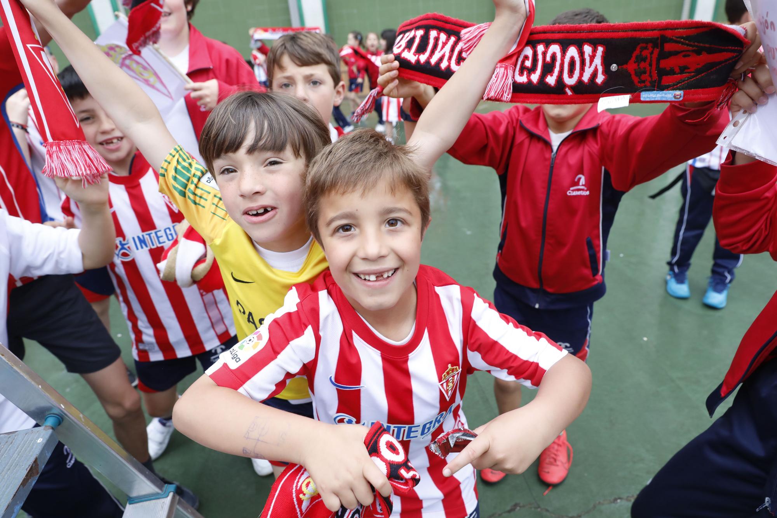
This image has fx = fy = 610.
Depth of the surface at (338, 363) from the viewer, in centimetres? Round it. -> 109
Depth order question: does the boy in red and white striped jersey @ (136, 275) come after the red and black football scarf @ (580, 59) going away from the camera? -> Yes
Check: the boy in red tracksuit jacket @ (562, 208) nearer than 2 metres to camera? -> Yes
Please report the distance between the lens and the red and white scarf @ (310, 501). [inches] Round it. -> 38
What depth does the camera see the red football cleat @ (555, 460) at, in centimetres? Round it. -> 180
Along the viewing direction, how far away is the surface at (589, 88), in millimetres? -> 1145
